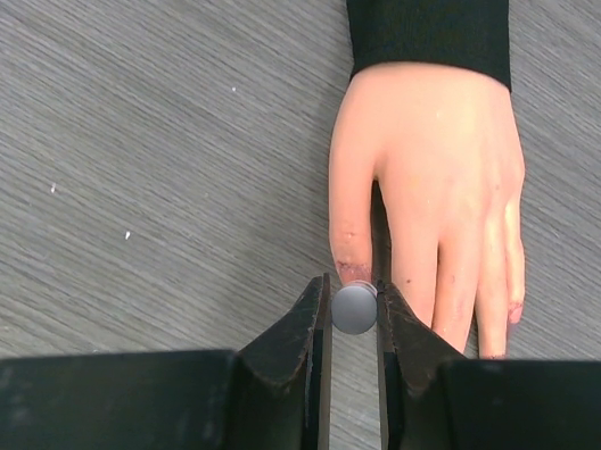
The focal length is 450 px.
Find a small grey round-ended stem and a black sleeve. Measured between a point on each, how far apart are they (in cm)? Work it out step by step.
Small grey round-ended stem: pixel (355, 302), depth ≈ 13.8 cm
Black sleeve: pixel (444, 16), depth ≈ 16.8 cm
Offset across the image ≈ 10.9 cm
Depth offset = 16.8 - 13.8 = 3.0 cm
Straight-line distance = sqrt(offset across the image^2 + depth offset^2) = sqrt(10.9^2 + 3.0^2) = 11.3 cm
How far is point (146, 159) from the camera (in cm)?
18.8
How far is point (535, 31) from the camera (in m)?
0.228
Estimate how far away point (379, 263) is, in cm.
20.8
